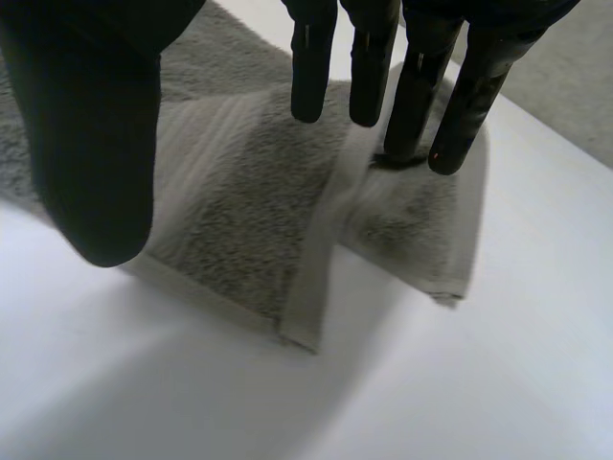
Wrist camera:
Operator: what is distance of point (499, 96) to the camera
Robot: Approximately 60.0 centimeters.
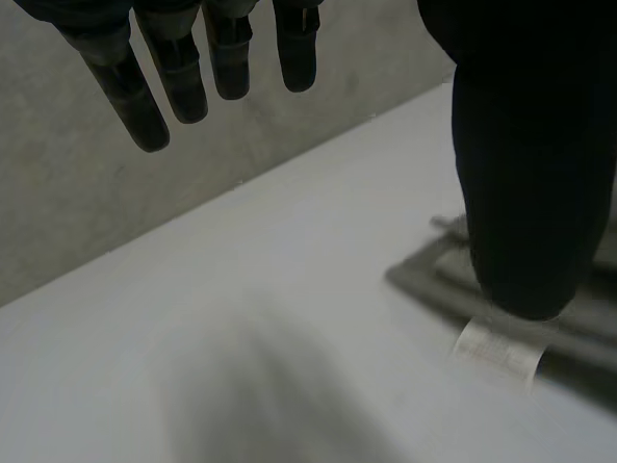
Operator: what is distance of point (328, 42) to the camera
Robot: Approximately 70.4 centimeters.
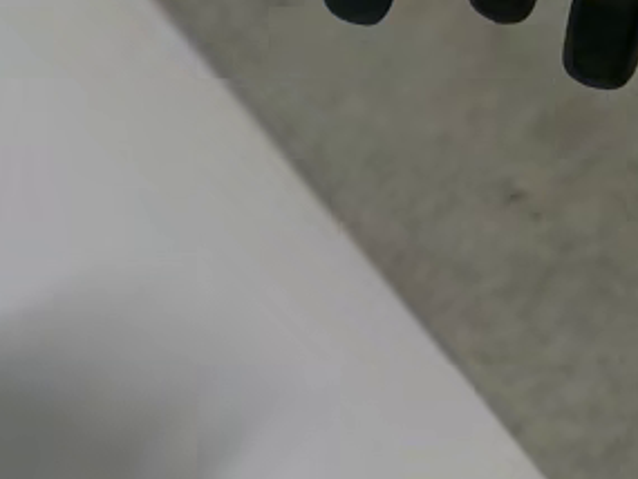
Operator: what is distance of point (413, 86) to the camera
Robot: Approximately 58.8 centimeters.
